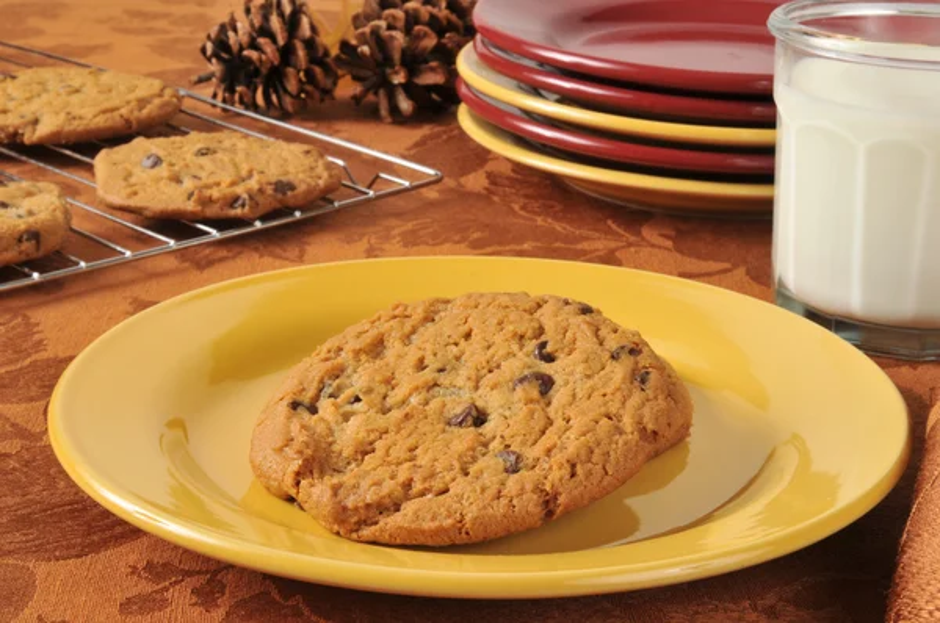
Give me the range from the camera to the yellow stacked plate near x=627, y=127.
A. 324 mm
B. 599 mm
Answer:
B
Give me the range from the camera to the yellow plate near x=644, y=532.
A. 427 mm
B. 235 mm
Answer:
A
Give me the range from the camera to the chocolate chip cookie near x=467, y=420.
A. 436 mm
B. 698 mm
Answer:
A
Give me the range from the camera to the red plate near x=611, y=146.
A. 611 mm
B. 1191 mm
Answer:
A
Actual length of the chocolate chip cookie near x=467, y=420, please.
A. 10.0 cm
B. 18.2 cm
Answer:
A
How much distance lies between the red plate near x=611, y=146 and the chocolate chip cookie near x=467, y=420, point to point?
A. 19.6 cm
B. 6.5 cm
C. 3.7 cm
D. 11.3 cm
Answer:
A
